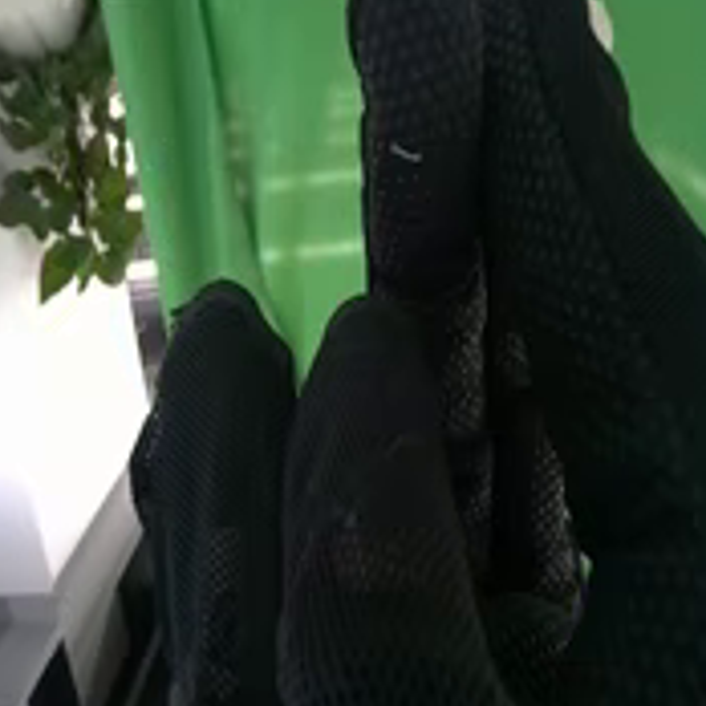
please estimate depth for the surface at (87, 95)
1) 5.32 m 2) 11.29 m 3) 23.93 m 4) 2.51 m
4) 2.51 m
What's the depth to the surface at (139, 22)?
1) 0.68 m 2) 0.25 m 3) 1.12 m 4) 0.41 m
3) 1.12 m
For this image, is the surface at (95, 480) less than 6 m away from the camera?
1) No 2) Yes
2) Yes
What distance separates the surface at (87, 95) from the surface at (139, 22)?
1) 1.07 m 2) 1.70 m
2) 1.70 m
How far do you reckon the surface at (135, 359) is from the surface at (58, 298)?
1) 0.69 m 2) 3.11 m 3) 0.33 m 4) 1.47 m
1) 0.69 m
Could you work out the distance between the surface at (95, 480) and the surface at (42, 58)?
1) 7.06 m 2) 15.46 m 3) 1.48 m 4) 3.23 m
3) 1.48 m
